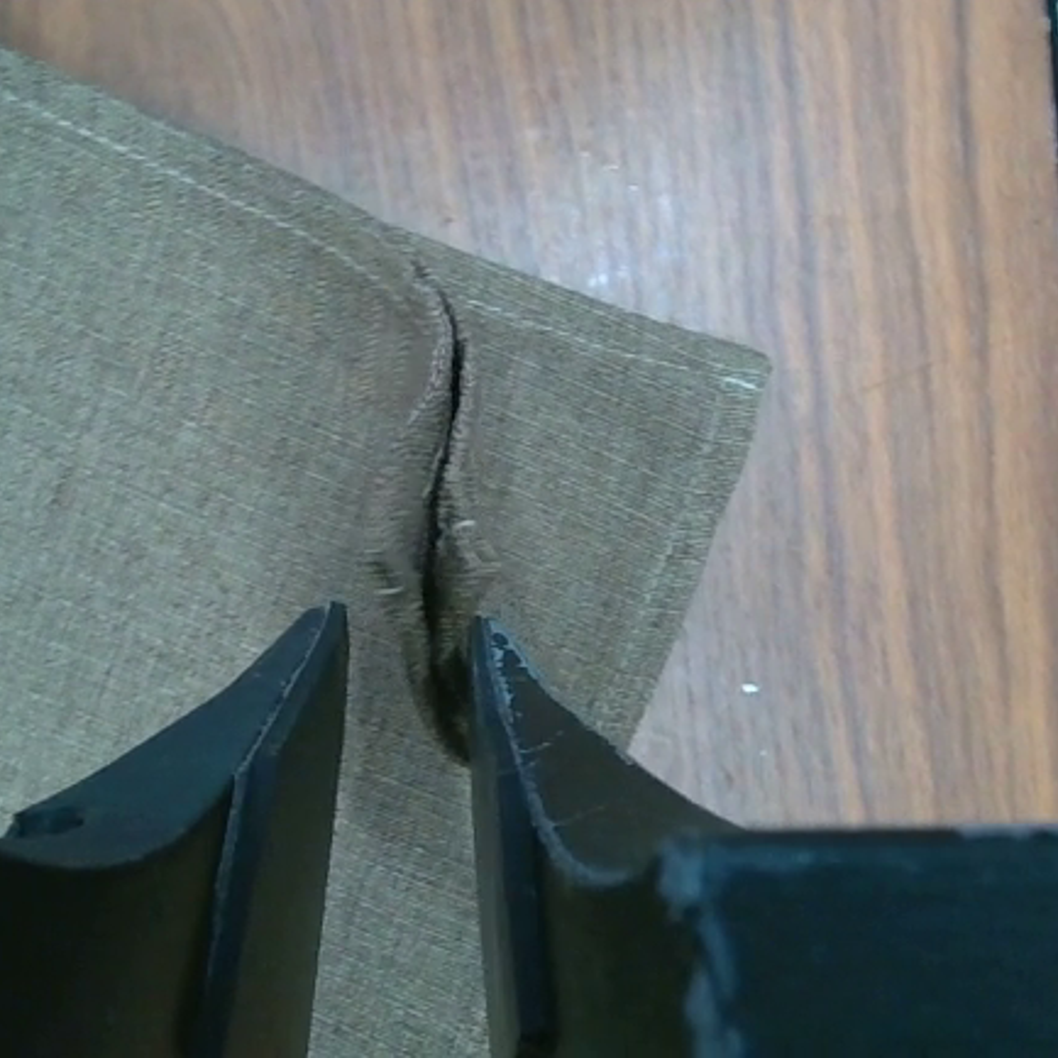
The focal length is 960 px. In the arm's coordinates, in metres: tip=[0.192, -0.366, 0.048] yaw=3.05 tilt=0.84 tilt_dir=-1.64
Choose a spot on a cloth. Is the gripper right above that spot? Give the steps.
Cloth: at (130, 409)
Where the gripper would land: (414, 612)
Offset right in the image ≈ -0.053 m
Offset up in the image ≈ 0.037 m
Image right, in the arm's axes = (cos(yaw), sin(yaw)) = (cos(3.05), sin(3.05)) = (-0.996, 0.091)
Image up, in the arm's axes = (-sin(yaw), cos(yaw)) = (-0.091, -0.996)
Move = offset right * image right + offset up * image up = -0.053 * (-0.996, 0.091) + 0.037 * (-0.091, -0.996) = (0.049, -0.042) m
Goal = tip + move = (0.192, -0.366) + (0.049, -0.042) = (0.241, -0.408) m
Distance to move = sqrt(0.049^2 + (-0.042)^2) = 0.065 m
Lined up (within 0.02 m)? 0.065 >= 0.02, so no
